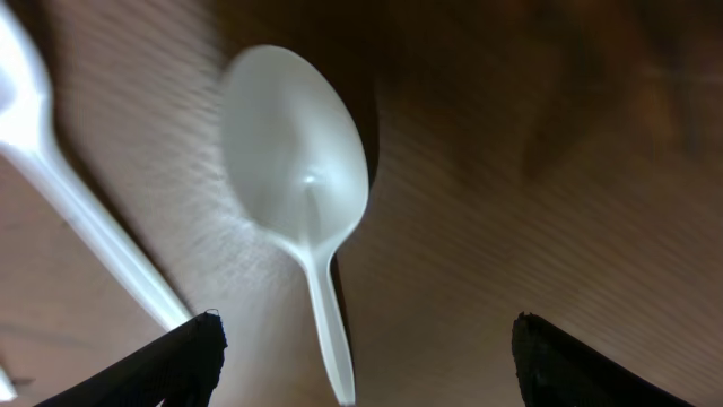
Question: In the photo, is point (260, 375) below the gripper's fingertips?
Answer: yes

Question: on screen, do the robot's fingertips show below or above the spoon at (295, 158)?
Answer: below

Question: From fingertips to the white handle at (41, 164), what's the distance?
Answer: 105 millimetres

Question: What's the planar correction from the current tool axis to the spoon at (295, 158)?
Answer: 19 millimetres left / 37 millimetres up

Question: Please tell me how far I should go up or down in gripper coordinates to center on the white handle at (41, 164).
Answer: 36 millimetres up

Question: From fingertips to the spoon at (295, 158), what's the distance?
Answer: 52 millimetres

